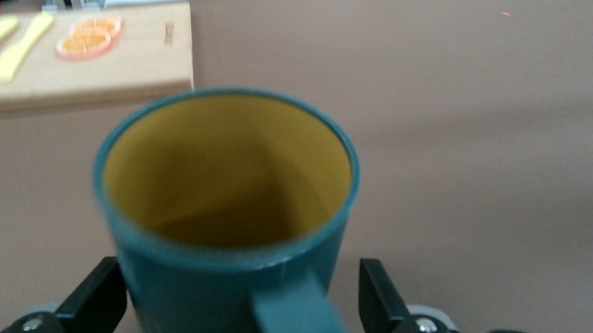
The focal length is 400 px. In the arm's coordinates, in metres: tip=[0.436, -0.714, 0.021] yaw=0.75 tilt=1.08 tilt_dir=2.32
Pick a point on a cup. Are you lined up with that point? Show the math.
Cup: at (226, 187)
Spot straight below the gripper: (246, 321)
Gap right in the picture ≈ -0.007 m
Gap up in the picture ≈ 0.025 m
Picture right, in the arm's axes = (cos(yaw), sin(yaw)) = (cos(0.75), sin(0.75)) = (0.732, 0.682)
Picture up, in the arm's axes = (-sin(yaw), cos(yaw)) = (-0.682, 0.732)
Move = gap right × picture right + gap up × picture up = -0.007 × (0.732, 0.682) + 0.025 × (-0.682, 0.732) = (-0.022, 0.014) m
Goal = tip + move = (0.436, -0.714) + (-0.022, 0.014) = (0.414, -0.700) m
Length of the move = √((-0.022)² + 0.014²) = 0.026 m
Lined up (within 0.02 m)? 0.026 ≥ 0.02, so no
